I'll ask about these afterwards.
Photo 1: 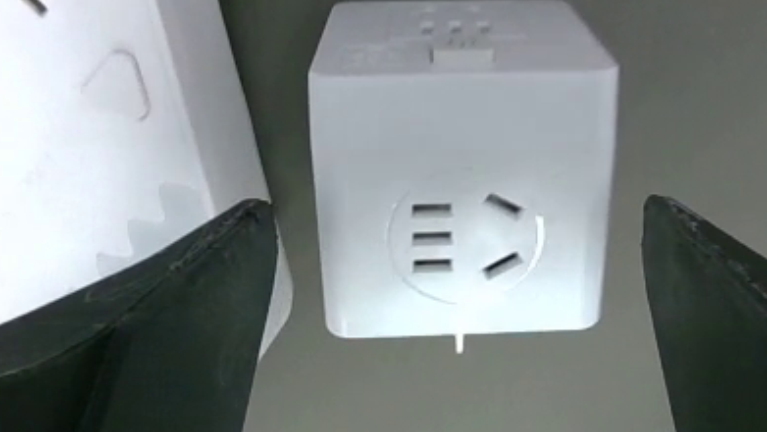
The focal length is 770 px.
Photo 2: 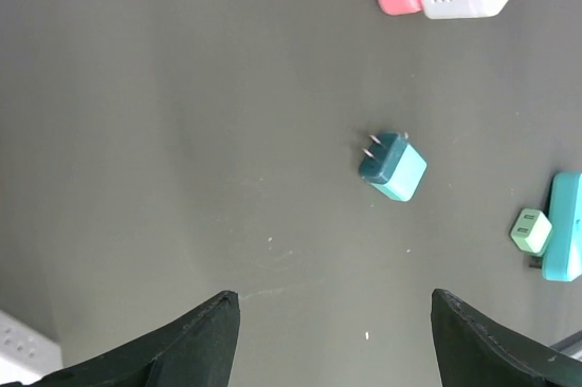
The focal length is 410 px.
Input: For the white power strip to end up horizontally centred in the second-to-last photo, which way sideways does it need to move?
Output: right
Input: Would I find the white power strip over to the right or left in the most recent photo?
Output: left
